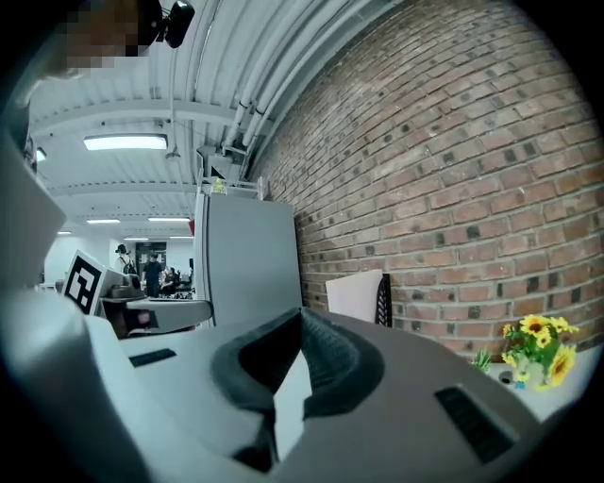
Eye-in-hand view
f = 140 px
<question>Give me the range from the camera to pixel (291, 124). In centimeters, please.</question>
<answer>104.9 cm</answer>
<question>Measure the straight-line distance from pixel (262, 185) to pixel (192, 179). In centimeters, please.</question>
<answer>208.3 cm</answer>
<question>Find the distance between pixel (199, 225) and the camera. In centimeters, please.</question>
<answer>56.7 cm</answer>
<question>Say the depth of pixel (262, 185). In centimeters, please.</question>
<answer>136.6 cm</answer>
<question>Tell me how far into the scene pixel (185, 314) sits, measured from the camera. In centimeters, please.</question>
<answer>11.8 cm</answer>
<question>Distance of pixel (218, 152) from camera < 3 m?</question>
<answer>yes</answer>
